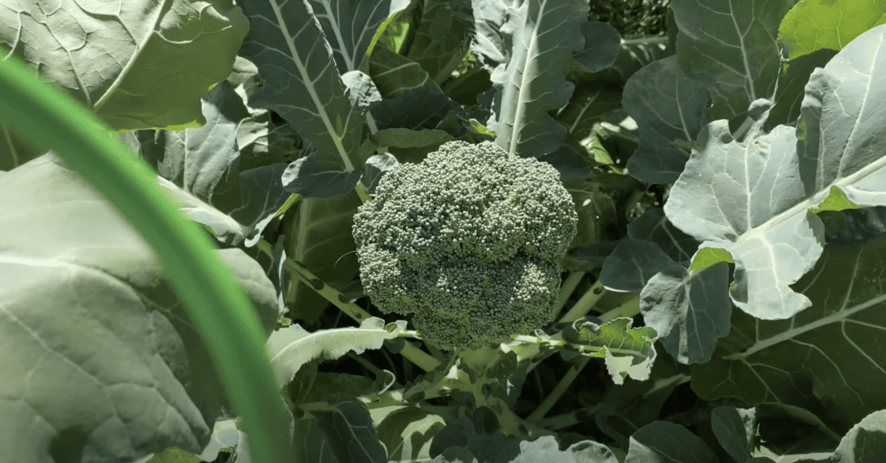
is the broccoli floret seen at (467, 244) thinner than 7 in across yep
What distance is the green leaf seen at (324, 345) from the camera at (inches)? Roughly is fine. 17 in
